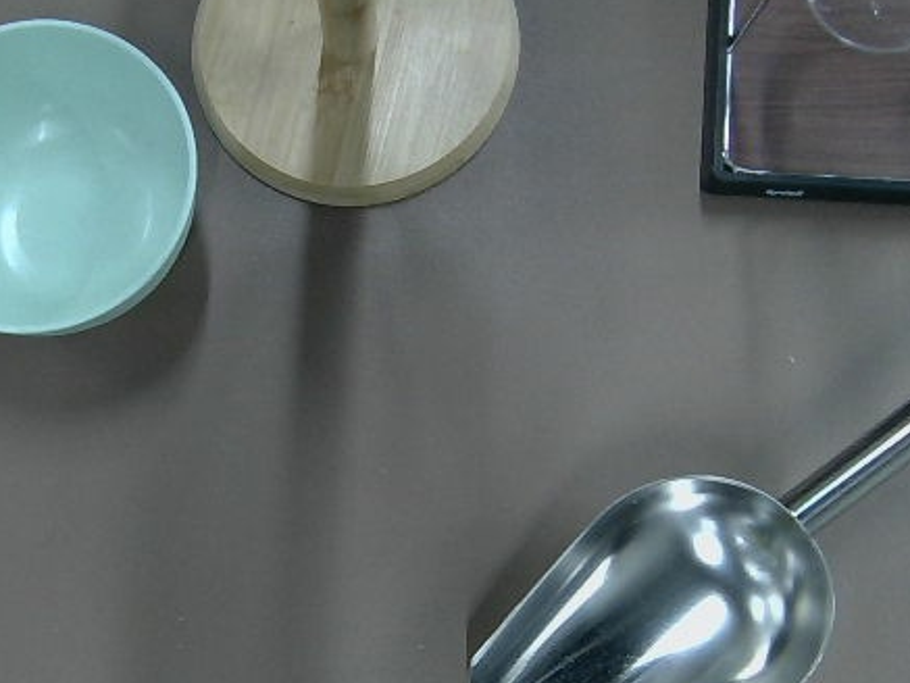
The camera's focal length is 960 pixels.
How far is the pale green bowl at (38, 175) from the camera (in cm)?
39.9
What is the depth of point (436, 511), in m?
0.42
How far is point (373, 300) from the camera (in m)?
0.44
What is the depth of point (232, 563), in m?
0.42
